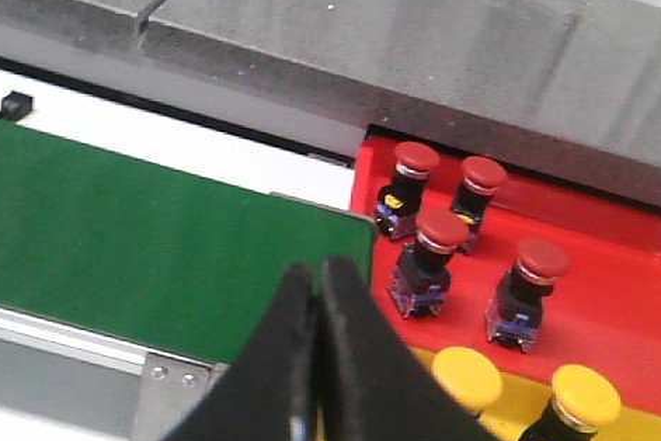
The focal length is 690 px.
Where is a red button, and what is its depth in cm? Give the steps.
Position in the image: (439, 225)
Opposite edges: (417, 227), (466, 227)
Size in the image = 466 - 417 = 49 px
True size ≈ 3.5 cm
Distance = focal length · true size / size in the image = 690 · 3.5 / 49 = 49.3 cm
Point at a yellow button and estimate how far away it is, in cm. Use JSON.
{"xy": [465, 372], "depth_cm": 36.5}
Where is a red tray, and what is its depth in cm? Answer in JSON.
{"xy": [643, 311], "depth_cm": 57.4}
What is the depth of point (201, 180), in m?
0.465
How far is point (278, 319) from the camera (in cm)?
9.2
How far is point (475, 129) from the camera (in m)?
0.615
